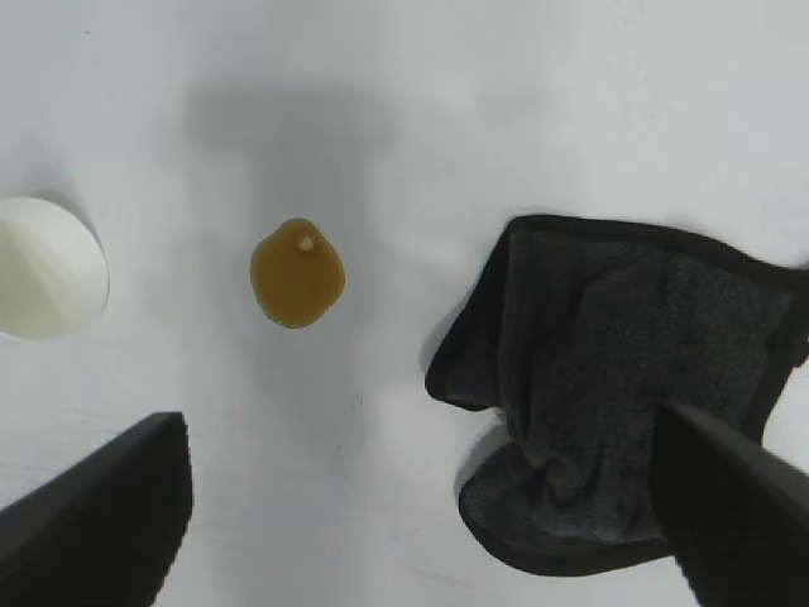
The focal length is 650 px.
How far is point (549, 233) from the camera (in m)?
0.24
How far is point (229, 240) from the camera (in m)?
0.29
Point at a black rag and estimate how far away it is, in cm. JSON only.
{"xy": [620, 381], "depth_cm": 21.5}
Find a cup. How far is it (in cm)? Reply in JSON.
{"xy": [44, 268], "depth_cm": 32.0}
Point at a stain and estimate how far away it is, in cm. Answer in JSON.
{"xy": [297, 271], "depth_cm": 27.5}
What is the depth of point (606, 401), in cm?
20.7
